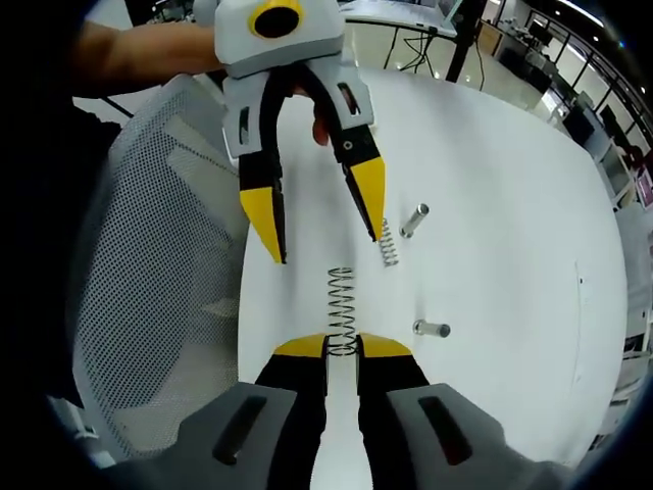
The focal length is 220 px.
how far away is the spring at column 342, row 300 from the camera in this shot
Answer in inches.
around 8 inches
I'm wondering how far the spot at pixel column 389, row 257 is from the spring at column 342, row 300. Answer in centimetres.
around 7 centimetres
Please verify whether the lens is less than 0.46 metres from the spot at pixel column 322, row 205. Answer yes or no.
yes
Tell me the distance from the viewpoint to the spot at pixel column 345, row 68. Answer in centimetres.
around 10 centimetres
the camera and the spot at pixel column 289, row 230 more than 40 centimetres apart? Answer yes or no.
no
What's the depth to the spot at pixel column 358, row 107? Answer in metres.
around 0.11 metres
